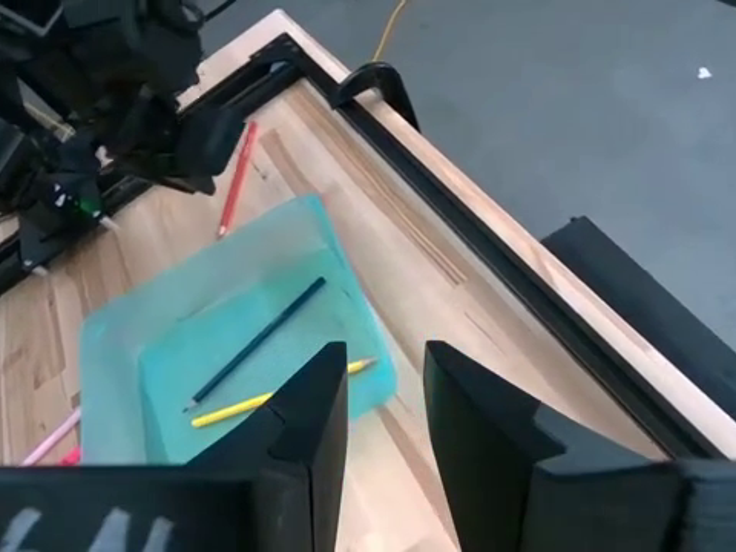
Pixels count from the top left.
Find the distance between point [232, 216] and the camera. approximately 556 mm
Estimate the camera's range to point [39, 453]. approximately 472 mm
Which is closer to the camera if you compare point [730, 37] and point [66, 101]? point [66, 101]
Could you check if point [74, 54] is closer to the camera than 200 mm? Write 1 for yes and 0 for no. 0
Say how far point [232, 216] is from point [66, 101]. approximately 204 mm
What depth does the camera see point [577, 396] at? approximately 349 mm
